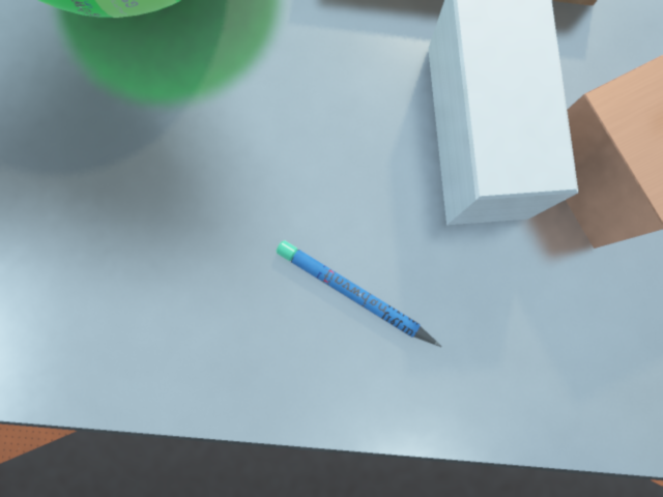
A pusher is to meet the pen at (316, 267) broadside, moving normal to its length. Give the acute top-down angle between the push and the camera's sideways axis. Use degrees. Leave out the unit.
57

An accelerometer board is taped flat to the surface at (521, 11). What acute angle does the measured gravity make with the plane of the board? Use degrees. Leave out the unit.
90

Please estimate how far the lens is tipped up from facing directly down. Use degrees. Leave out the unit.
8

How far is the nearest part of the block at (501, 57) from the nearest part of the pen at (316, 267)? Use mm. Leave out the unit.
50

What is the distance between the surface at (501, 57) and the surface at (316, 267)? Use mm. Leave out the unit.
125

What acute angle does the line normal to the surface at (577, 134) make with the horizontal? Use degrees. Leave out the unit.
0

